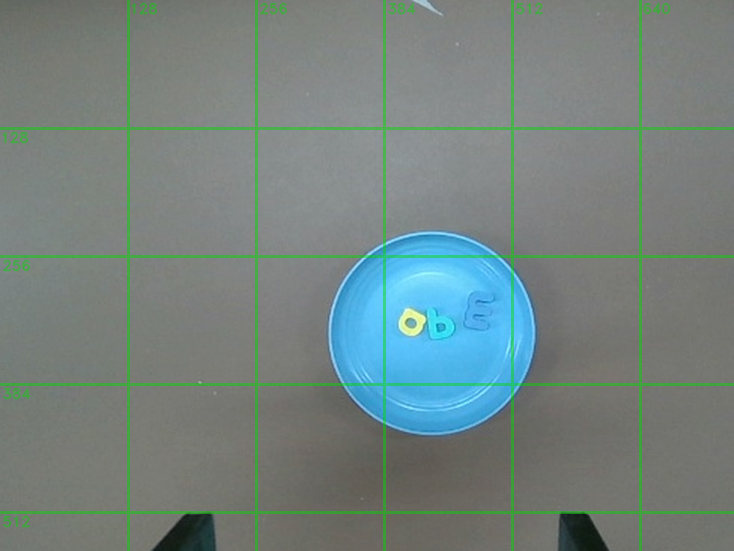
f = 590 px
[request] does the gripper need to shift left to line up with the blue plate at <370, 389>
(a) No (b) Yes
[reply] b
